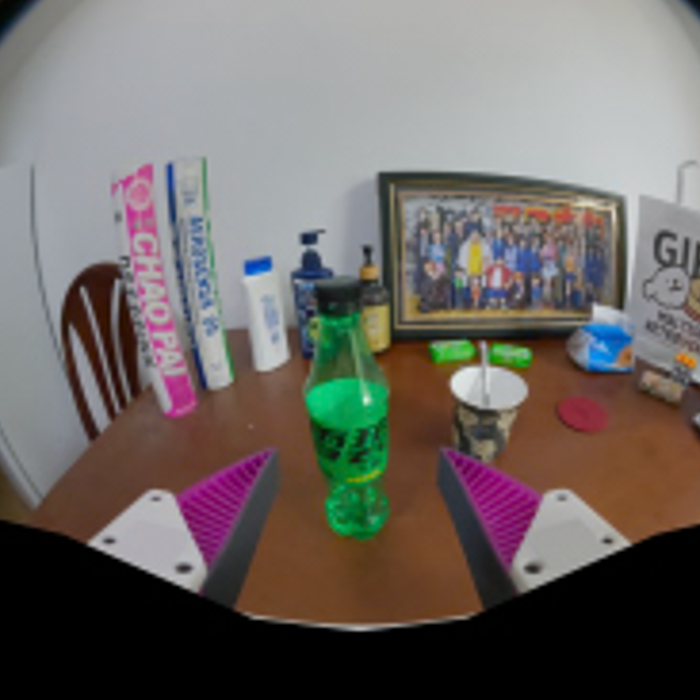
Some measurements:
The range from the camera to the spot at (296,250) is 73.9 cm.
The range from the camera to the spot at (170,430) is 46.2 cm.
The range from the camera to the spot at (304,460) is 40.8 cm.
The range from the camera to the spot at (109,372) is 74.9 cm.
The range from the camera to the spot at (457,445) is 39.4 cm.
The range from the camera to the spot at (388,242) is 63.8 cm.
